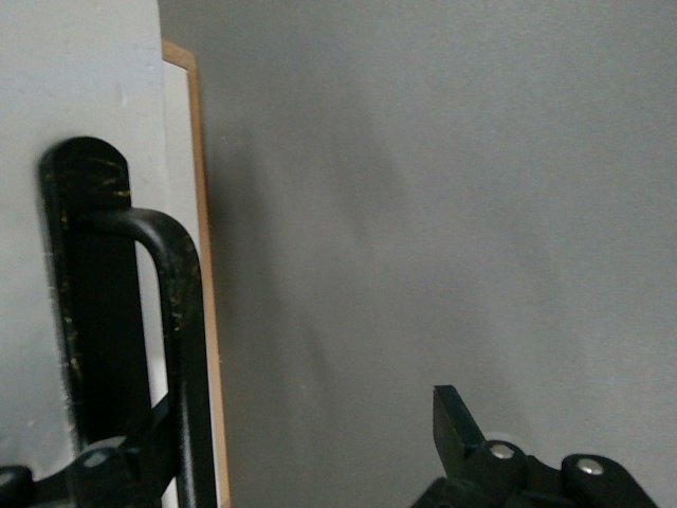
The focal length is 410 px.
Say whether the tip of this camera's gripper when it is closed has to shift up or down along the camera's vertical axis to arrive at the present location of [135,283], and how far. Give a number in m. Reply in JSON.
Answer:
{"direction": "up", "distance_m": 0.054}

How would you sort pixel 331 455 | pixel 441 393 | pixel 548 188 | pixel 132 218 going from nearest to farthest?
pixel 132 218 < pixel 441 393 < pixel 548 188 < pixel 331 455

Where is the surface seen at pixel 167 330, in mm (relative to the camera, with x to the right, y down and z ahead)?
(-48, 20, 114)

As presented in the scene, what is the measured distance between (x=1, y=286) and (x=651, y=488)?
341mm

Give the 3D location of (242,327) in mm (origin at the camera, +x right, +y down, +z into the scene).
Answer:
(-73, 51, 302)

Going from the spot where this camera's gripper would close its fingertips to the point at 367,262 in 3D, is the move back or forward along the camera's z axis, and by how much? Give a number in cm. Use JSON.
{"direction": "forward", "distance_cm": 10.4}

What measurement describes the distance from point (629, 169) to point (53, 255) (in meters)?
0.267

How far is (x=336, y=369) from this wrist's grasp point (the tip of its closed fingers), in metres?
0.126

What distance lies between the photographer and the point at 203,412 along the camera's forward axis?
0.412ft

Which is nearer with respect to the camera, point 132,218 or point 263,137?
point 132,218

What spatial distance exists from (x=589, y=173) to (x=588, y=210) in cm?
2.1

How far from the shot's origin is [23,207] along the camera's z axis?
0.117m

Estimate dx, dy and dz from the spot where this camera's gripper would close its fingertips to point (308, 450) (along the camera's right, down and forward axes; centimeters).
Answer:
(-1.5, 8.2, 14.4)

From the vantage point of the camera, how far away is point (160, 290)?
11.3 cm

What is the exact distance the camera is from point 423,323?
0.266 m

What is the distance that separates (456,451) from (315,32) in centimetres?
24.0

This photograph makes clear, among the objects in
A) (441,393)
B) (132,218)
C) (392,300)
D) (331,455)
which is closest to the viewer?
(132,218)

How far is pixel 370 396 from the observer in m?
0.286

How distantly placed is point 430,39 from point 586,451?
268 millimetres

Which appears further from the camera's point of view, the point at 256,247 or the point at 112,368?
the point at 256,247

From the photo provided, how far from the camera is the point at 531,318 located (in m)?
0.249

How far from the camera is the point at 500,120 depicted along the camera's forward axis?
23.2cm

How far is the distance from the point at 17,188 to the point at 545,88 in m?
0.242

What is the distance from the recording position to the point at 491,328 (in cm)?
25.6

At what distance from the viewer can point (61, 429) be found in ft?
0.420

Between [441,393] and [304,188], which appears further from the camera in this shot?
[304,188]

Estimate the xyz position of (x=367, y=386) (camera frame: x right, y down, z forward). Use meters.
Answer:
(0.018, 0.089, 0.285)
